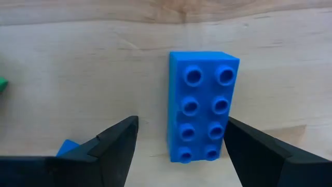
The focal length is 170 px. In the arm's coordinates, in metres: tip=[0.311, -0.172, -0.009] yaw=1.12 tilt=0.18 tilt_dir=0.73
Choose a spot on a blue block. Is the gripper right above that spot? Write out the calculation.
Blue block: at (201, 105)
Going straight down, the gripper lands at: (182, 124)
Gap right in the image ≈ 0.005 m
Gap up in the image ≈ 0.022 m
Image right, in the arm's axes = (cos(yaw), sin(yaw)) = (cos(1.12), sin(1.12)) = (0.436, 0.900)
Image up, in the arm's axes = (-sin(yaw), cos(yaw)) = (-0.900, 0.436)
Move = gap right × image right + gap up × image up = 0.005 × (0.436, 0.900) + 0.022 × (-0.900, 0.436) = (-0.018, 0.014) m
Goal = tip + move = (0.311, -0.172) + (-0.018, 0.014) = (0.293, -0.158) m
Length of the move = √((-0.018)² + 0.014²) = 0.023 m
Lined up (within 0.02 m)? 0.023 ≥ 0.02, so no
